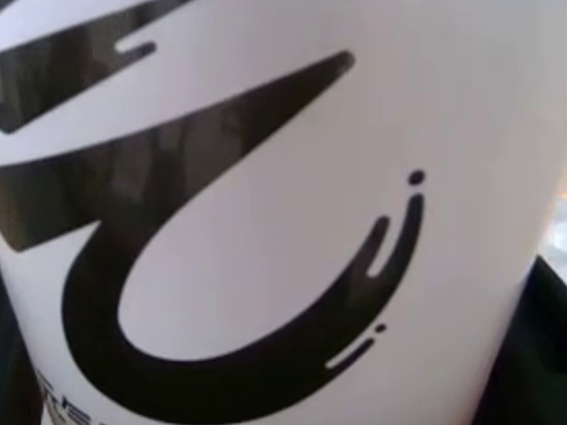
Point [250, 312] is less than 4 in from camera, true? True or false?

True.

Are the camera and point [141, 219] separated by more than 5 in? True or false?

False.

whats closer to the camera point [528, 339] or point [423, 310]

Point [423, 310].

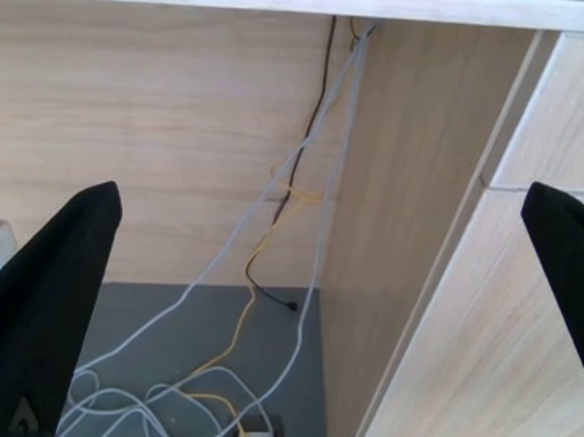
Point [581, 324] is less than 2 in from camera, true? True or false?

False.

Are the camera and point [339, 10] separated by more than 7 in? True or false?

True.

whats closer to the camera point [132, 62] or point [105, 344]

Point [132, 62].

